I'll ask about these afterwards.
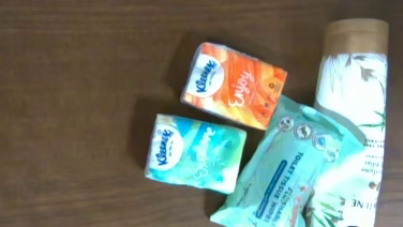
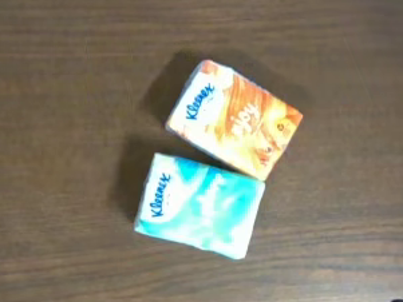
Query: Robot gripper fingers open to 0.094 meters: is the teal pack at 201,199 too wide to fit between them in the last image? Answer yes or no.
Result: no
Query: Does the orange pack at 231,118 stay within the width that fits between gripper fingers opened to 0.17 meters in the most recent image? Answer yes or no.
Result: yes
